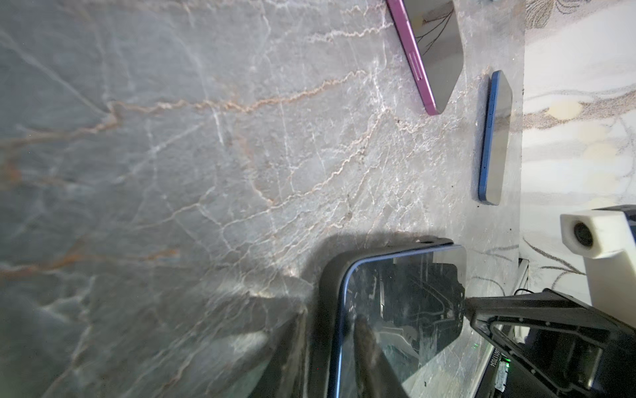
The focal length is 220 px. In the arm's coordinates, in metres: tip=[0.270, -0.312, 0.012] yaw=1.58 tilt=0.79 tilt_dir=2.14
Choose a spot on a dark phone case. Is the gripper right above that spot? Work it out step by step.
Dark phone case: pixel (334, 272)
Spot straight below the gripper: (323, 324)
Gap right in the image ≈ 0.010 m
Gap up in the image ≈ 0.018 m
Image right, in the arm's axes = (cos(yaw), sin(yaw)) = (cos(1.58), sin(1.58)) = (-0.009, 1.000)
Image up, in the arm's axes = (-sin(yaw), cos(yaw)) = (-1.000, -0.009)
Move = gap right × image right + gap up × image up = 0.010 × (-0.009, 1.000) + 0.018 × (-1.000, -0.009) = (-0.018, 0.010) m
Goal = tip + move = (0.270, -0.312) + (-0.018, 0.010) = (0.252, -0.302) m
Length of the move = √((-0.018)² + 0.010²) = 0.021 m
Lined up (within 0.02 m)? 0.021 ≥ 0.02, so no
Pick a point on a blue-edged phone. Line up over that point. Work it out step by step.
Blue-edged phone: pixel (500, 98)
Spot straight below the gripper: (323, 324)
Gap right in the image ≈ 0.281 m
Gap up in the image ≈ 0.145 m
Image right, in the arm's axes = (cos(yaw), sin(yaw)) = (cos(1.58), sin(1.58)) = (-0.009, 1.000)
Image up, in the arm's axes = (-sin(yaw), cos(yaw)) = (-1.000, -0.009)
Move = gap right × image right + gap up × image up = 0.281 × (-0.009, 1.000) + 0.145 × (-1.000, -0.009) = (-0.148, 0.280) m
Goal = tip + move = (0.270, -0.312) + (-0.148, 0.280) = (0.122, -0.032) m
Length of the move = √((-0.148)² + 0.280²) = 0.317 m
Lined up already (within 0.02 m)? 0.317 ≥ 0.02, so no
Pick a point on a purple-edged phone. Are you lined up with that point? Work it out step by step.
Purple-edged phone: pixel (425, 20)
Spot straight below the gripper: (323, 324)
Gap right in the image ≈ 0.088 m
Gap up in the image ≈ 0.151 m
Image right, in the arm's axes = (cos(yaw), sin(yaw)) = (cos(1.58), sin(1.58)) = (-0.009, 1.000)
Image up, in the arm's axes = (-sin(yaw), cos(yaw)) = (-1.000, -0.009)
Move = gap right × image right + gap up × image up = 0.088 × (-0.009, 1.000) + 0.151 × (-1.000, -0.009) = (-0.152, 0.087) m
Goal = tip + move = (0.270, -0.312) + (-0.152, 0.087) = (0.118, -0.225) m
Length of the move = √((-0.152)² + 0.087²) = 0.175 m
Lined up (within 0.02 m)? 0.175 ≥ 0.02, so no
